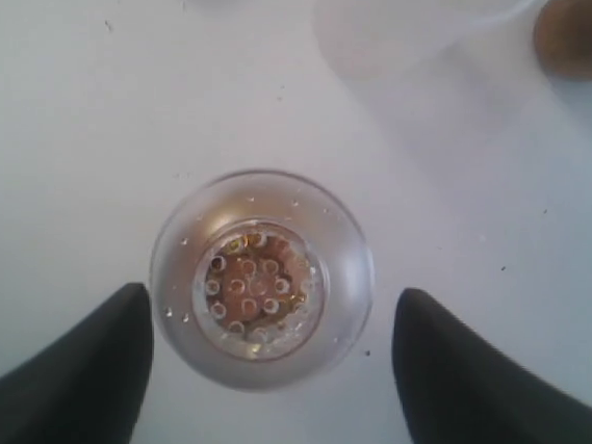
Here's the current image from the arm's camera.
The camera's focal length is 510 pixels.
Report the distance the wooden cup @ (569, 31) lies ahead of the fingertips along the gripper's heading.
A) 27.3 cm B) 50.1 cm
A) 27.3 cm
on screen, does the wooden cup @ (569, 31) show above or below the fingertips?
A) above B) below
A) above
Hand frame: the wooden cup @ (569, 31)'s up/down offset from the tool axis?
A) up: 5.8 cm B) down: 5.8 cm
A) up: 5.8 cm
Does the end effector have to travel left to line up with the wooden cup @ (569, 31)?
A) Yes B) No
B) No
